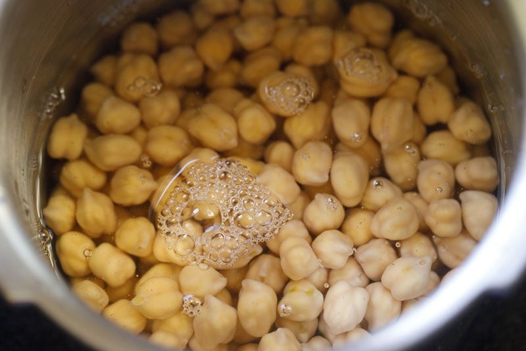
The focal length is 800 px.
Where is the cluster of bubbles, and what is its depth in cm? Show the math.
Pixel: (218, 213)
Edge pixels: (156, 222), (285, 205)
Apparent size = sqrt((285 - 156)**2 + (222 - 205)**2) = 130 px
Physical size ~ 3.0 cm
Distance = focal length * physical size / apparent size = 800 * 3.0 / 130 = 18.5 cm
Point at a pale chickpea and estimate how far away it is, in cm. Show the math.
Pixel: (112, 151)
Edge pixels: (84, 151), (141, 151)
Apparent size = 141 - 84 = 57 px
Physical size ~ 1.3 cm
Distance = focal length * physical size / apparent size = 800 * 1.3 / 57 = 18.2 cm
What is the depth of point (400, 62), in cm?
19.4
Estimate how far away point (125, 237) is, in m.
0.18
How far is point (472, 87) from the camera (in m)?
0.19
